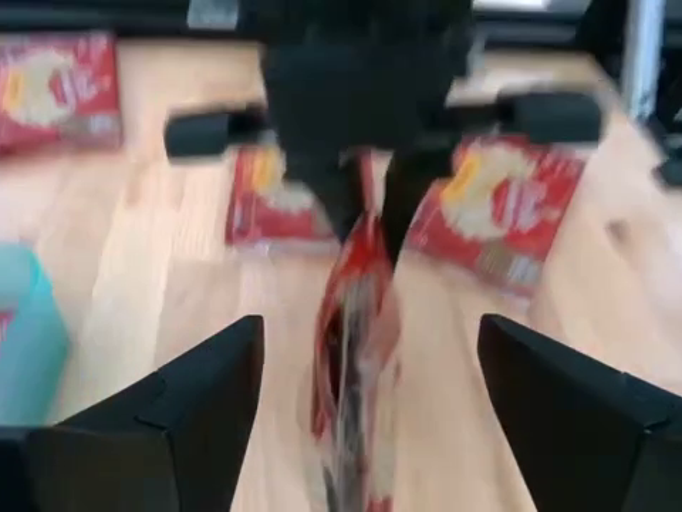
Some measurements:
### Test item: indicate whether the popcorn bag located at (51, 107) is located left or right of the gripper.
Left

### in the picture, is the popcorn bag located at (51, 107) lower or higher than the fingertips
Higher

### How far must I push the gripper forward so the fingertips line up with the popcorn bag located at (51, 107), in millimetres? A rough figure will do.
303 millimeters

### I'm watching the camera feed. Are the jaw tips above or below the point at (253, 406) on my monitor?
Above

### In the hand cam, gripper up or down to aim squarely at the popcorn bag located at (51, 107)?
Up

